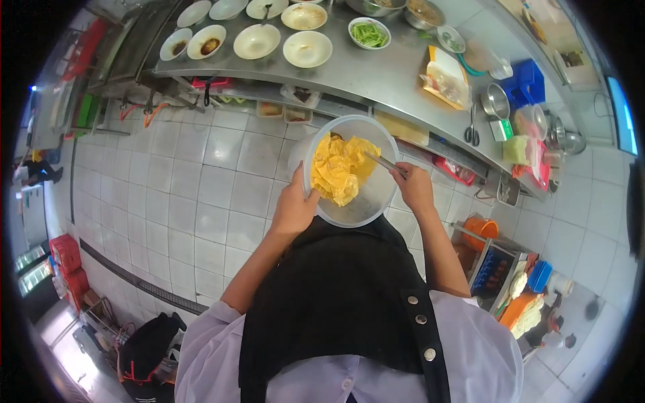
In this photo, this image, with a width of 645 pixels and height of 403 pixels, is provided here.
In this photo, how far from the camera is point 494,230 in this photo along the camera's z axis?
140.6 centimetres

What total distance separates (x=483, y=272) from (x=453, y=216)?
0.69 m

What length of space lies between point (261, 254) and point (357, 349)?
0.905 feet

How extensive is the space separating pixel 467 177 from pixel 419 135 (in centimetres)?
74.4

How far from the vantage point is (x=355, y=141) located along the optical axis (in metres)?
0.61

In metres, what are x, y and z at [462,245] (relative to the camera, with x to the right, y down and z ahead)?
(1.305, 0.347, 1.676)

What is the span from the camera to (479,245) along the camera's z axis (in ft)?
4.68

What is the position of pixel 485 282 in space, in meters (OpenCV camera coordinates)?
(1.185, 0.550, 1.140)

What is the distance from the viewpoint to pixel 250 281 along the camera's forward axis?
375mm

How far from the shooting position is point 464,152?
1.02 meters

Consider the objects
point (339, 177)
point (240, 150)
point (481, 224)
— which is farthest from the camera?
point (481, 224)

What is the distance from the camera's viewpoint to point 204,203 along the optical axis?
4.809 ft

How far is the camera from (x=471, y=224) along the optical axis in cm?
167.1

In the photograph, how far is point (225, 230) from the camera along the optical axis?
151.3 centimetres

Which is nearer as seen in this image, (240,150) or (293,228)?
(293,228)

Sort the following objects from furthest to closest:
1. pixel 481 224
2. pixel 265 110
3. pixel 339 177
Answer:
pixel 481 224 > pixel 265 110 > pixel 339 177

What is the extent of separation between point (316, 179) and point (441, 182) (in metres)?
1.44

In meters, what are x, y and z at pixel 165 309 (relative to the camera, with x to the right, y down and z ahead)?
(-1.895, 1.168, 1.639)

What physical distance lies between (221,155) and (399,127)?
125.8 cm

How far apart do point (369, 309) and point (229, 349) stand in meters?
0.18

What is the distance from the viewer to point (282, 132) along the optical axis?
1.39m

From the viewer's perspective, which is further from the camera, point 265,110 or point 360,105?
point 265,110

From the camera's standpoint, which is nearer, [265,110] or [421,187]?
[421,187]
